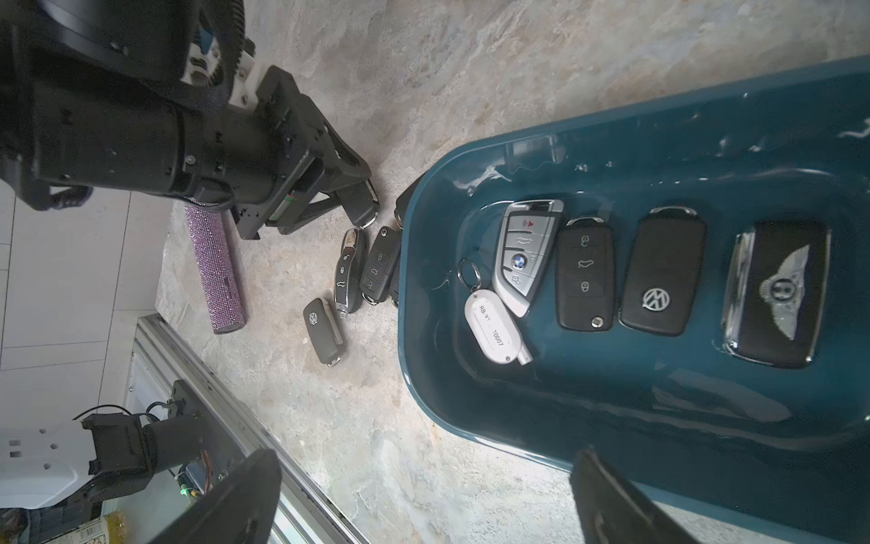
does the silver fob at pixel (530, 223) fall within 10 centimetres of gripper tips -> no
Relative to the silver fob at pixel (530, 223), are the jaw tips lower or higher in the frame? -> lower
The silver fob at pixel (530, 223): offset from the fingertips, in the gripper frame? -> right: 7.3 centimetres / up: 2.7 centimetres / forward: 14.8 centimetres
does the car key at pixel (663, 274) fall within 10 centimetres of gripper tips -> no
